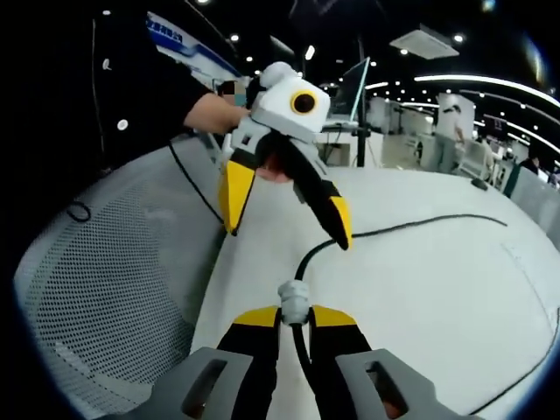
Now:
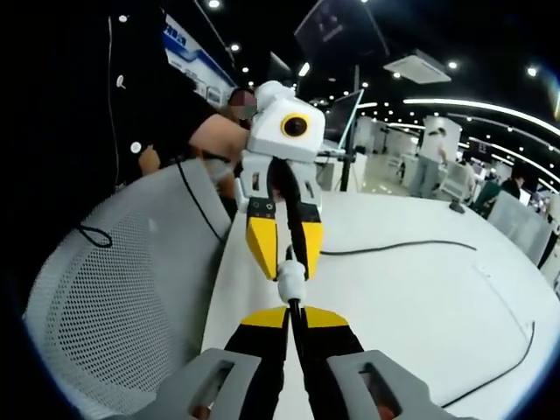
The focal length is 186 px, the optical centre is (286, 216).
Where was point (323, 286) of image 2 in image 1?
[342, 270]
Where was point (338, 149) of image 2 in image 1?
[350, 121]
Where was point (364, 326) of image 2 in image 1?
[392, 319]
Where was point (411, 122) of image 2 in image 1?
[424, 101]
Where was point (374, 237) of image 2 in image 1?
[398, 213]
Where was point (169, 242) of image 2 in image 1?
[163, 227]
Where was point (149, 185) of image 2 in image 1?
[138, 167]
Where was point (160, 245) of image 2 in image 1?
[152, 230]
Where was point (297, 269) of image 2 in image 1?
moved
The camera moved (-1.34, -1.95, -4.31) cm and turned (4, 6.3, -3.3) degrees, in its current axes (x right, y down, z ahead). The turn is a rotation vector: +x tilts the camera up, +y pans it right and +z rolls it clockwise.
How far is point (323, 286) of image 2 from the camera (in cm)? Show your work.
Same point in image 1: (342, 270)
Lens distortion: small
With the camera's turn undone = (342, 270) rotated by (-4, -6.3, 3.3) degrees = (318, 285)
Disparity in x = 318 - 323 = -5 px, too small to triangulate
Depth by eye ≈ 26.4 cm
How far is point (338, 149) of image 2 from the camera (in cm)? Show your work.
Same point in image 1: (350, 121)
Lens distortion: too large to triangulate
Depth by eye ≈ 59.1 cm
